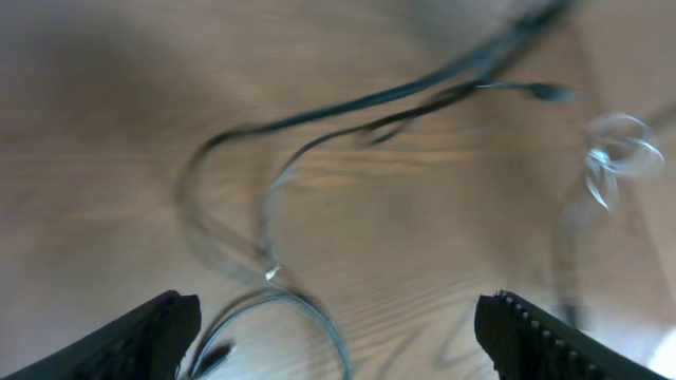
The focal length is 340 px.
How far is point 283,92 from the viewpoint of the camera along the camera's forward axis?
0.37 metres

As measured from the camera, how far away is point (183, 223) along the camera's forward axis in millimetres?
291

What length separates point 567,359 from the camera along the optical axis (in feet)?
0.20

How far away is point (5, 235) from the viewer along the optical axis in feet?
0.76

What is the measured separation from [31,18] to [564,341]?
15.14 inches

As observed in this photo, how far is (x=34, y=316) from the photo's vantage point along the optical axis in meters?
0.23

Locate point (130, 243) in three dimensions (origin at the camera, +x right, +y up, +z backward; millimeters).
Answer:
(-165, -42, -268)

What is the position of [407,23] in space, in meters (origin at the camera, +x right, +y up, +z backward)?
(0.097, 0.244, -0.499)

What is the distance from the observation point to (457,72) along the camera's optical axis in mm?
538

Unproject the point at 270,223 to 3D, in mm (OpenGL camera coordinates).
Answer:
(-67, -32, -330)

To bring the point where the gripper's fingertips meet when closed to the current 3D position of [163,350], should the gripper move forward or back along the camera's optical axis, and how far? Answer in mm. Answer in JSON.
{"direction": "back", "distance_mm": 19}

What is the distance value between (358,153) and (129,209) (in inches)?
9.34

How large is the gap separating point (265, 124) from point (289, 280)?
0.516 feet

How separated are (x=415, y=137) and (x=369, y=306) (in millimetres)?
226

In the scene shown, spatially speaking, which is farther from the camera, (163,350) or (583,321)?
(583,321)

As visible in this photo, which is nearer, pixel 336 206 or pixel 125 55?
pixel 125 55

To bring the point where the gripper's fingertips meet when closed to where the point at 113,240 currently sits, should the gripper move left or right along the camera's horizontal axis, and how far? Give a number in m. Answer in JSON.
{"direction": "left", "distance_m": 0.174}

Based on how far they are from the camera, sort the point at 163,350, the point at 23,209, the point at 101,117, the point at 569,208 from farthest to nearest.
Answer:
1. the point at 569,208
2. the point at 101,117
3. the point at 23,209
4. the point at 163,350

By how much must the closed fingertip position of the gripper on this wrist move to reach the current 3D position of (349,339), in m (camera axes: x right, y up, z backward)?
(0.010, -0.117, -0.250)

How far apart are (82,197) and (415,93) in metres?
0.40

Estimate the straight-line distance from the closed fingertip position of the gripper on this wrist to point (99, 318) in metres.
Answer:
0.24

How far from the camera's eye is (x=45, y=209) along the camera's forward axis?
0.805ft

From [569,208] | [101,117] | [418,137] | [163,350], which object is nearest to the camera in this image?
[163,350]

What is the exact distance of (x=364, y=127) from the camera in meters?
0.42

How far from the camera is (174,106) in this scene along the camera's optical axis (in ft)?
1.01

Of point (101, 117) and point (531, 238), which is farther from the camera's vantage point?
point (531, 238)

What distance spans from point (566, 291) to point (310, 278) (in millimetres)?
471
